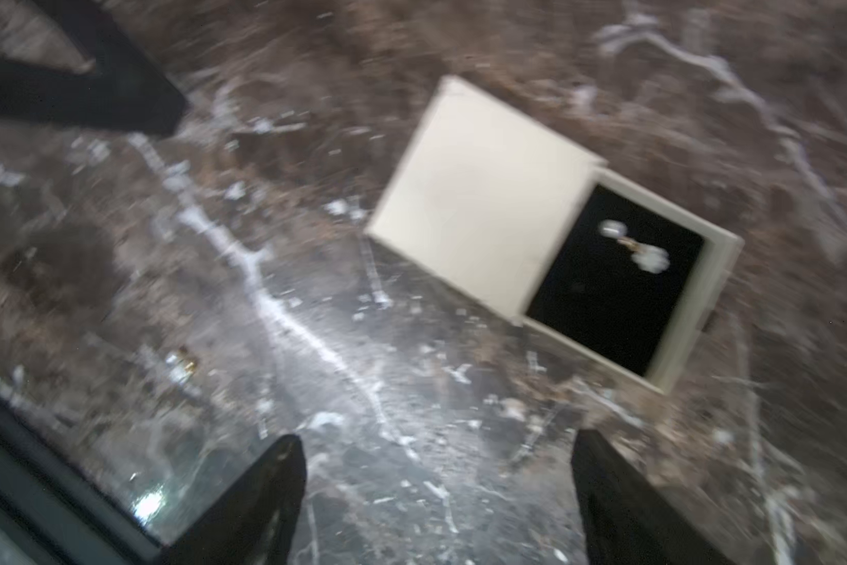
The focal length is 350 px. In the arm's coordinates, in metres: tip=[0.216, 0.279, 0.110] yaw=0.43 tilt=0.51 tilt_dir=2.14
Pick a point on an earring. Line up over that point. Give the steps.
Earring: pixel (651, 257)
Where the gripper would land: (455, 359)
Gap right in the picture: about 0.096 m
Gap up in the picture: about 0.053 m
Picture right, in the arm's axes = (cos(yaw), sin(yaw)) = (cos(0.43), sin(0.43)) = (0.909, 0.417)
Picture up, in the arm's axes = (-sin(yaw), cos(yaw)) = (-0.417, 0.909)
Move = gap right * picture right + gap up * picture up = 0.096 * (0.909, 0.417) + 0.053 * (-0.417, 0.909) = (0.065, 0.088) m
Goal = tip + move = (0.216, 0.279) + (0.065, 0.088) = (0.281, 0.367) m
Distance to move = sqrt(0.065^2 + 0.088^2) = 0.109 m
Lined up before moving (within 0.02 m)? 0.109 >= 0.02, so no
